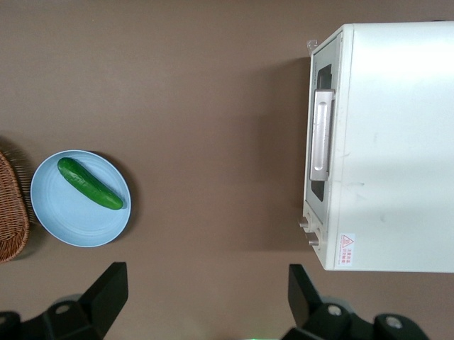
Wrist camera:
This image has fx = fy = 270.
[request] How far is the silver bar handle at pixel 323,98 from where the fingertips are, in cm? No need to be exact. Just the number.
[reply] 31
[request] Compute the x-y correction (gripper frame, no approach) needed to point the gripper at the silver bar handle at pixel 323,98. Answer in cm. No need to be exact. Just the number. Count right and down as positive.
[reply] (14, -12)
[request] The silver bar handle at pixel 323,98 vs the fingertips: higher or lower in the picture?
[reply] higher
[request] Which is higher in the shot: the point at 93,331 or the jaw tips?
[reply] the jaw tips
